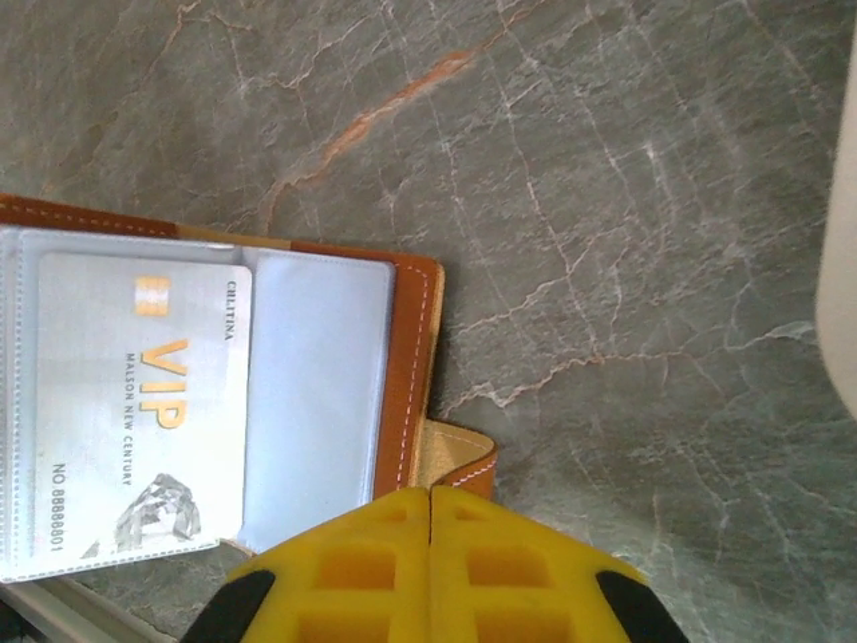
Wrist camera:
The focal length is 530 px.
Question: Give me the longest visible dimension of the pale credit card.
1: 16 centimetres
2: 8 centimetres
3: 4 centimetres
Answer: 2

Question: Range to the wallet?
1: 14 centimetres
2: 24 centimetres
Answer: 1

